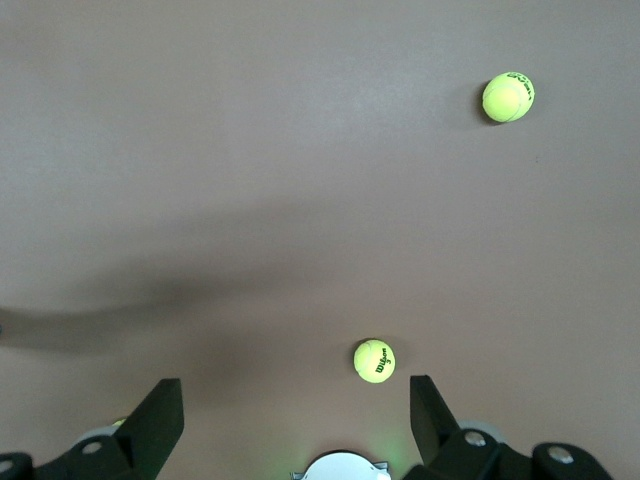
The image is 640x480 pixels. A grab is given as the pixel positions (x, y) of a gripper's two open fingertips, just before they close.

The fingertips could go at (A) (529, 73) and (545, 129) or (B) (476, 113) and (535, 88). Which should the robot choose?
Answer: B

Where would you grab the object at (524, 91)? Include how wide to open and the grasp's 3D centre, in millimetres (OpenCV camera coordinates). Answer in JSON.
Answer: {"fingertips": [[501, 67], [508, 128]], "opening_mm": 86, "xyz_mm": [263, -206, 553]}

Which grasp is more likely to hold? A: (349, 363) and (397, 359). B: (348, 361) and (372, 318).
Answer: A

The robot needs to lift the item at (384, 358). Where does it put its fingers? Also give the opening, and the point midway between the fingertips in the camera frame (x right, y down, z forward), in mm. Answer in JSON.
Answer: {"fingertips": [[349, 363], [398, 352]], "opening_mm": 85, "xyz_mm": [86, 197, 653]}

